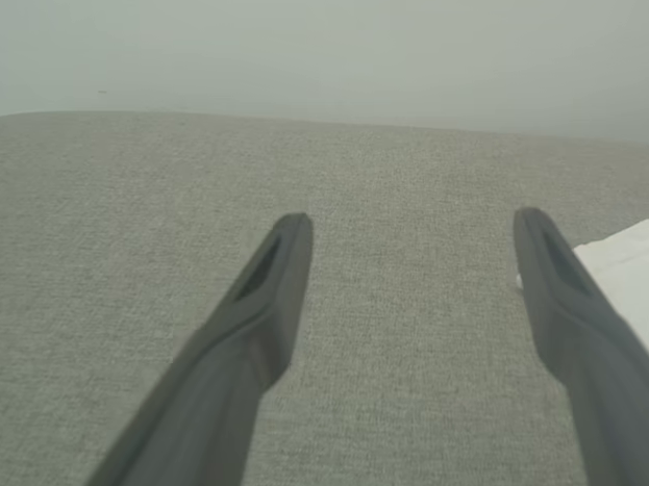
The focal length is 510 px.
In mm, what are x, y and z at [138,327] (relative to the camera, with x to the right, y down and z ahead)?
(-78, 35, 242)

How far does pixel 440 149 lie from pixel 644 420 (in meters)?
0.32

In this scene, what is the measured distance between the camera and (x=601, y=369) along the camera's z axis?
6.5 cm

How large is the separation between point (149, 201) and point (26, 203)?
0.228 feet

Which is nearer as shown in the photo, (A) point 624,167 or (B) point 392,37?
(A) point 624,167

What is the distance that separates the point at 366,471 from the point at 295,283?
116 mm

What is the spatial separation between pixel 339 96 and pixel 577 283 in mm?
525

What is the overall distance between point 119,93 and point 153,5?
0.12 metres

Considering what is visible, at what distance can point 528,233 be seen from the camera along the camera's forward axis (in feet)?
0.30

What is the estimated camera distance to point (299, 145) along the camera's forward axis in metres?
0.38

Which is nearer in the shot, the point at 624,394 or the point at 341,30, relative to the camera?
the point at 624,394

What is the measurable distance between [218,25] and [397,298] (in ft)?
1.41

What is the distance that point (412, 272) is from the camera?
0.25m

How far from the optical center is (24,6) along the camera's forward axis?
58.5cm

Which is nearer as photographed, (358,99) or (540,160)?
(540,160)

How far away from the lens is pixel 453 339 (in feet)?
0.72

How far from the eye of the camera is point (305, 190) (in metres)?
0.32

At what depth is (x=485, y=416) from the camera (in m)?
0.19

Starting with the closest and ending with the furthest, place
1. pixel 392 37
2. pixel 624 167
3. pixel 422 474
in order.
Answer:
pixel 422 474 → pixel 624 167 → pixel 392 37

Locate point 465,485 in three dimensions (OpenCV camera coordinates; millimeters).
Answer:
(47, 82, 174)

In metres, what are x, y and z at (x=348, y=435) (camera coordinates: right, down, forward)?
(0.009, 0.069, 0.193)

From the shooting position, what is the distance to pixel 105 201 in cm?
32.2

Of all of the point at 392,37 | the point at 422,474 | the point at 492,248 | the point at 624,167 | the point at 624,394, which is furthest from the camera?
the point at 392,37
